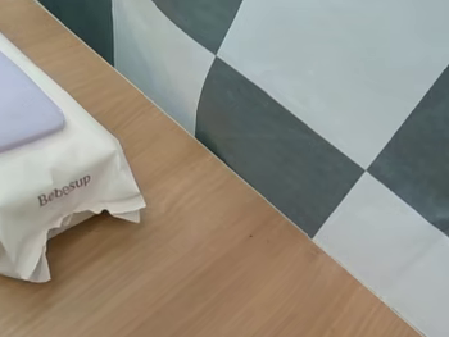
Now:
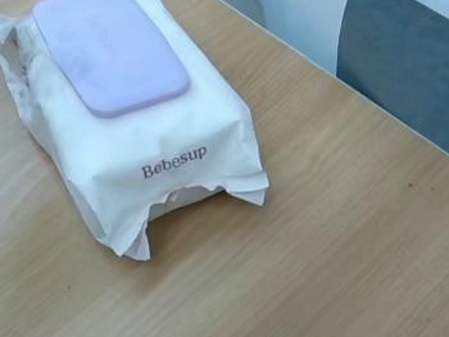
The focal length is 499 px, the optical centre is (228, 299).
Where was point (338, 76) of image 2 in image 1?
[195, 136]
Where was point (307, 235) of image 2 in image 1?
[161, 270]
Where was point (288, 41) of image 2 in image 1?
[154, 100]
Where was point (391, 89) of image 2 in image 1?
[239, 154]
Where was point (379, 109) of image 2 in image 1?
[228, 170]
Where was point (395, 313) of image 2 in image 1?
out of view
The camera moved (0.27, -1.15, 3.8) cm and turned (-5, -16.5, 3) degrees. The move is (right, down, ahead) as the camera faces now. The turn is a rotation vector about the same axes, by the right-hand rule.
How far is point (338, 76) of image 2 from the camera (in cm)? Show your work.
Match in image 1: (195, 136)
Lens distortion: small
With the camera's turn undone = (195, 136) rotated by (5, 16.5, -3) degrees = (332, 80)
Shift in x = 332 - 338 = -6 px, too small to triangulate
Depth ≈ 40.0 cm
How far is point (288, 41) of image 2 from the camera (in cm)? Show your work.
Match in image 1: (154, 100)
Lens distortion: small
With the camera's turn undone = (154, 100) rotated by (5, 16.5, -3) degrees = (287, 49)
Shift in y = 49 - 41 = 8 px, too small to triangulate
Depth ≈ 42.3 cm
